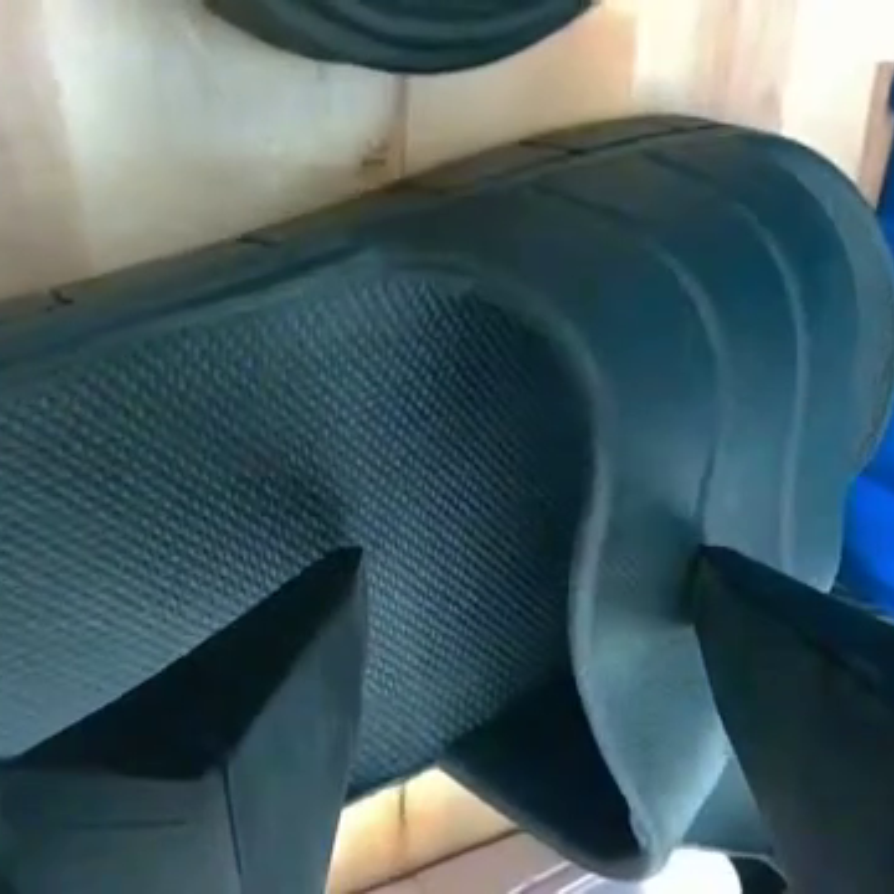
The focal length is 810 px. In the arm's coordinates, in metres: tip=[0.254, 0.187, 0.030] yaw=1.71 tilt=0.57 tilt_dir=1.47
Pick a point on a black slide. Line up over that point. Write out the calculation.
Black slide: pixel (520, 376)
Going straight down, the gripper lands at: (553, 577)
Gap right in the image ~ 0.012 m (measured parallel to the ground, though from here the point appears left of the landing spot)
Gap up in the image ~ 0.018 m
Image right, in the arm's axes = (cos(yaw), sin(yaw)) = (cos(1.71), sin(1.71)) = (-0.139, 0.990)
Image up, in the arm's axes = (-sin(yaw), cos(yaw)) = (-0.990, -0.139)
Move = gap right * image right + gap up * image up = 0.012 * (-0.139, 0.990) + 0.018 * (-0.990, -0.139) = (-0.019, 0.009) m
New position = tip + move = (0.254, 0.187) + (-0.019, 0.009) = (0.235, 0.196) m
Length of the move = sqrt((-0.019)**2 + 0.009**2) = 0.021 m
Lined up to begin with (within 0.02 m)? 0.021 >= 0.02, so no
